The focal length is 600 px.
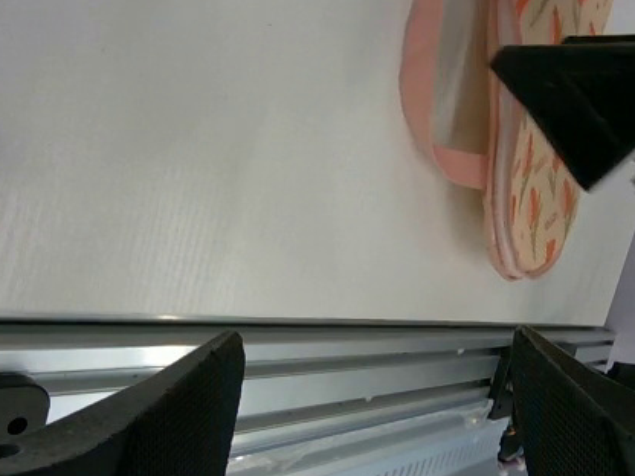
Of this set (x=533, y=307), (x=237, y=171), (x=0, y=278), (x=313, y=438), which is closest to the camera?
(x=0, y=278)

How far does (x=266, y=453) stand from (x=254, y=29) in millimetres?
214

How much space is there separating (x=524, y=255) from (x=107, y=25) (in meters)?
0.307

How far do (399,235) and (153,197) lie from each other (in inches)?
6.66

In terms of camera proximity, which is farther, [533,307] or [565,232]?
[533,307]

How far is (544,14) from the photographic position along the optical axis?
0.357 m

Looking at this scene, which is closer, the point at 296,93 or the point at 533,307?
the point at 296,93

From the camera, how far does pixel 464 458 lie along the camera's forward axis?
52.5 cm

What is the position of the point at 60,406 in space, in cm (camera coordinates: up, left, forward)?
(-6.3, 9.5, 22.9)

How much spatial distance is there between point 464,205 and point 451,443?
8.42 inches

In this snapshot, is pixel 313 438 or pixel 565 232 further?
pixel 565 232

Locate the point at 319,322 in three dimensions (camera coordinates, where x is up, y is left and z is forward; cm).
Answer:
(-4.7, -0.2, 33.1)

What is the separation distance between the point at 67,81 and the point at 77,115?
11mm

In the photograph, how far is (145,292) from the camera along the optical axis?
0.245 meters

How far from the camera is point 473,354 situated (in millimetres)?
490

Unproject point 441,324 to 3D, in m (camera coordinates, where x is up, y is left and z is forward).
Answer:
(-0.064, -0.092, 0.434)

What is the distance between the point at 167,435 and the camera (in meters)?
0.099

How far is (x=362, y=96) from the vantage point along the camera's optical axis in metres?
0.308

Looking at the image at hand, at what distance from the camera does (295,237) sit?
0.298 m

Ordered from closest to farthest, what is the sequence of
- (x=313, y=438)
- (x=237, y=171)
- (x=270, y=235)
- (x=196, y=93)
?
(x=196, y=93), (x=237, y=171), (x=270, y=235), (x=313, y=438)

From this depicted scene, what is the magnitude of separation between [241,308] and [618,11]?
45.7cm

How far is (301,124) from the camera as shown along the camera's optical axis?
28.2 centimetres

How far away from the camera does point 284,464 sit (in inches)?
13.21
